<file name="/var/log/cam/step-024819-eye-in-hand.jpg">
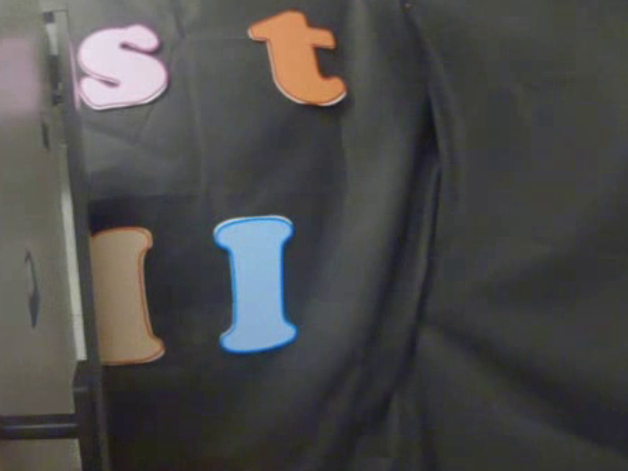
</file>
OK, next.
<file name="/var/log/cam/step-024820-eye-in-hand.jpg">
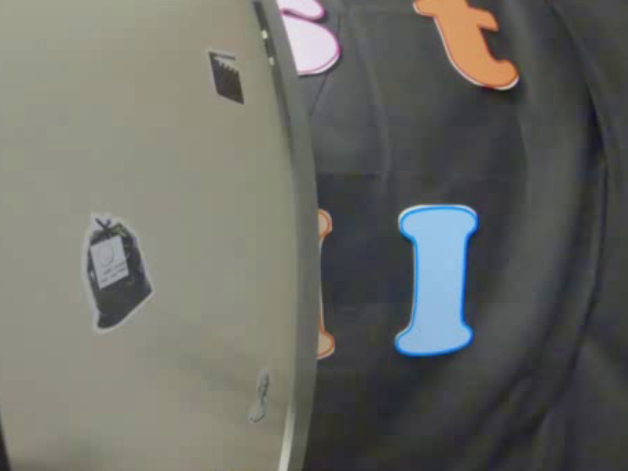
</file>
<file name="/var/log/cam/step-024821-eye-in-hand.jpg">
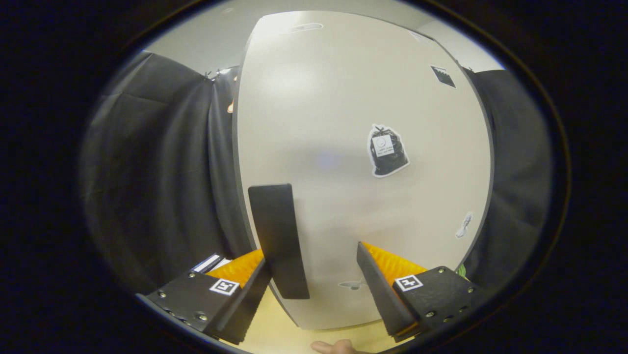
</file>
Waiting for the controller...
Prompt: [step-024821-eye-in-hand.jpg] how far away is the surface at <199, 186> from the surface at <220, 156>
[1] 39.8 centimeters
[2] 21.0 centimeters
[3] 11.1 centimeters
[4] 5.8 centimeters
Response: [2]

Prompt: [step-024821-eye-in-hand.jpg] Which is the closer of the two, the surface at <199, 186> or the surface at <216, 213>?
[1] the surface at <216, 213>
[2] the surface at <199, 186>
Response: [2]

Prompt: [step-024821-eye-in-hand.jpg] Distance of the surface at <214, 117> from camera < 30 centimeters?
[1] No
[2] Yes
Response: [1]

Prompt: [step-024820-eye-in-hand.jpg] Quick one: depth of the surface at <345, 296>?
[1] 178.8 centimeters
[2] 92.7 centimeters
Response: [2]

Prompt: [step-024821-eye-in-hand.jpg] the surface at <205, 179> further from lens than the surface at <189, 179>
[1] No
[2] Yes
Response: [2]

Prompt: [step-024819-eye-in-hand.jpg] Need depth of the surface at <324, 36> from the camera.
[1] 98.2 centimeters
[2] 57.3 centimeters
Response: [1]

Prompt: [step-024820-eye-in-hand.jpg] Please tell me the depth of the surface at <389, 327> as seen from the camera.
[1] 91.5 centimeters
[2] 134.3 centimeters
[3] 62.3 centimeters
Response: [1]

